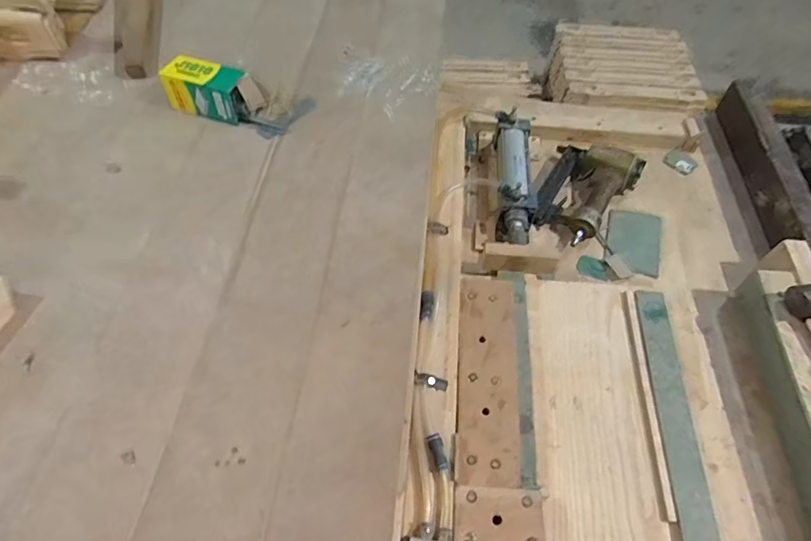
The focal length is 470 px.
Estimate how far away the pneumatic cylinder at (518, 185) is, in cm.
86.4
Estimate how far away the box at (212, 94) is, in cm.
74.1
